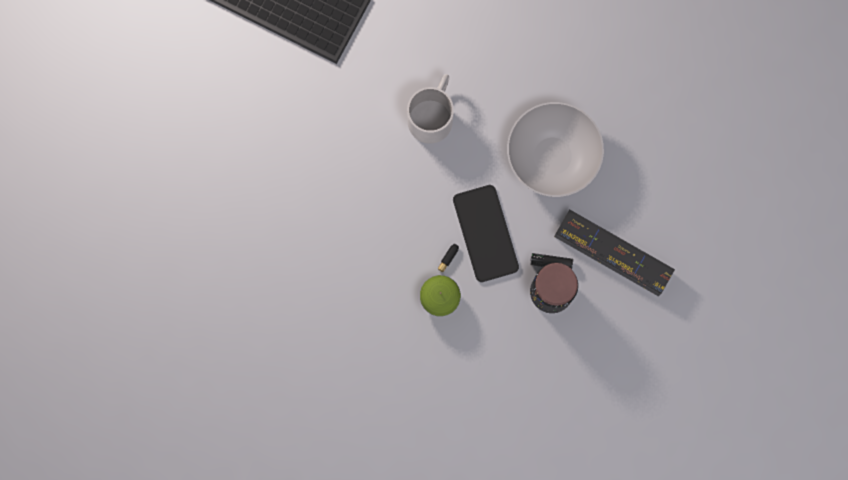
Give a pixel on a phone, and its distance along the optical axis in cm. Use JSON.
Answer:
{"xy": [485, 233], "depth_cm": 271.7}

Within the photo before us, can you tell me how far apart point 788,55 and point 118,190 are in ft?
3.829

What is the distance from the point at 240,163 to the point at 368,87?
254 millimetres

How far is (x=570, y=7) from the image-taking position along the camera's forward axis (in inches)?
109.77

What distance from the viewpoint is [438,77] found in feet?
9.080

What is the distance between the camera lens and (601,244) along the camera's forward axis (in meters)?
2.687

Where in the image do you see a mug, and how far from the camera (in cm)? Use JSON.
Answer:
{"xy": [431, 113], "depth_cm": 275.3}

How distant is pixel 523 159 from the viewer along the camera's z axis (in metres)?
2.734

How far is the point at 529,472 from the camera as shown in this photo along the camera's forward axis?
104.81 inches

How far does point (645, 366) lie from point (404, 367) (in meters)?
0.401

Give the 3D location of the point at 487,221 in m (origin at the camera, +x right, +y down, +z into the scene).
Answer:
(0.107, -0.031, 2.720)

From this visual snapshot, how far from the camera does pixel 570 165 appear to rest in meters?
2.740

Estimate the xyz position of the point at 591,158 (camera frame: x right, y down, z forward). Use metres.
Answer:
(0.282, -0.137, 2.721)

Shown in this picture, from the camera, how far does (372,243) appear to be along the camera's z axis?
8.929 feet

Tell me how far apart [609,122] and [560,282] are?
1.064 ft

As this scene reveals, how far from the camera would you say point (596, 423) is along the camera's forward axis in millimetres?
2675
